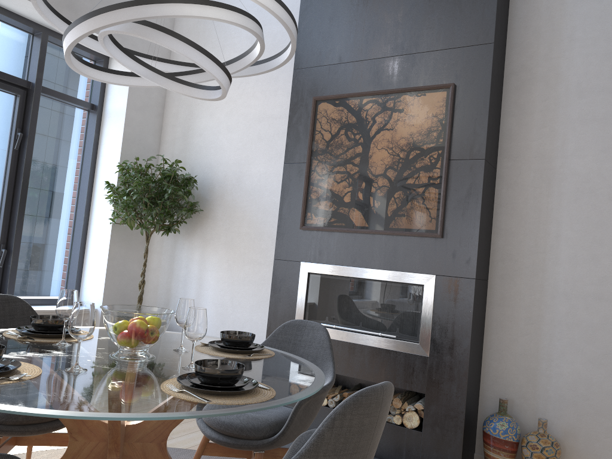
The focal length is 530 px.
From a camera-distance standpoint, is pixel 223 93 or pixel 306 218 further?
pixel 306 218

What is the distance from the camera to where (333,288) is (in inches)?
146

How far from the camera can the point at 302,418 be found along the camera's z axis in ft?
7.71

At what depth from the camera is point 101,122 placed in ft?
16.6

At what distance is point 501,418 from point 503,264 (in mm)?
947

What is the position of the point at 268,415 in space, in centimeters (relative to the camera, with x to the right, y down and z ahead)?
(-17, 85, 243)

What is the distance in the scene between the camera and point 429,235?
3348 millimetres

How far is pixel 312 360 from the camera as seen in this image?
2690 millimetres

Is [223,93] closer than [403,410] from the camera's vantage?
Yes

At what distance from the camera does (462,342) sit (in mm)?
3196

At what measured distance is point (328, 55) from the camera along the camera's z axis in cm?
394

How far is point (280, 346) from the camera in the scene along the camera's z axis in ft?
9.30

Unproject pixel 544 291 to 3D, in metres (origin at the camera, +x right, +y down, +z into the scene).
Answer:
(1.48, 0.38, 3.28)

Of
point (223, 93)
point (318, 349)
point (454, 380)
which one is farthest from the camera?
point (454, 380)

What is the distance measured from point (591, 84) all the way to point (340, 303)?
6.92 feet

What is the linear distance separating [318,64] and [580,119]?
1.83 metres

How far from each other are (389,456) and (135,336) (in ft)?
6.94

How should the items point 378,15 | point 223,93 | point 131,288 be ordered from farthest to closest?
point 131,288 > point 378,15 > point 223,93

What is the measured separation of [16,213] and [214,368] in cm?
349

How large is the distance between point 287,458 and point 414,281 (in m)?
1.78

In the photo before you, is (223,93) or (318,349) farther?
(318,349)

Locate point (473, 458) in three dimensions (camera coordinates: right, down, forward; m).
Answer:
(1.06, 1.45, 3.36)

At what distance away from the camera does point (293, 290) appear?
153 inches
